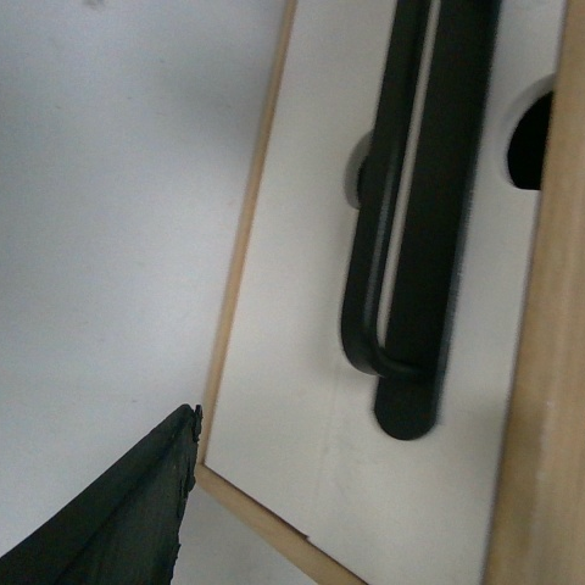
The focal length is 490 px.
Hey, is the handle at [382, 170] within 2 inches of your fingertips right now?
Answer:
no
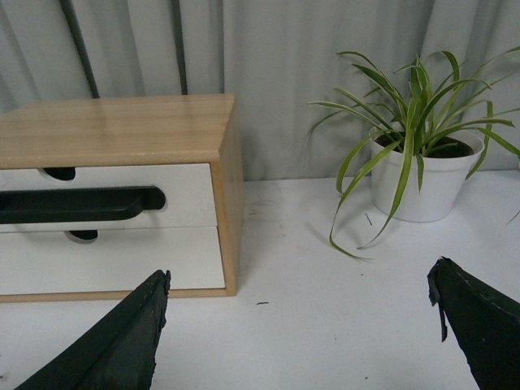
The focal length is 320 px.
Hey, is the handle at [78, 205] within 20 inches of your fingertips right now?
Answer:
yes
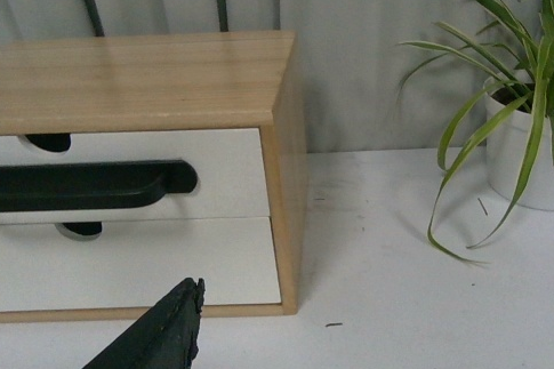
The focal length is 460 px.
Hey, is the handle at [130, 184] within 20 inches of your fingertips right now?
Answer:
yes
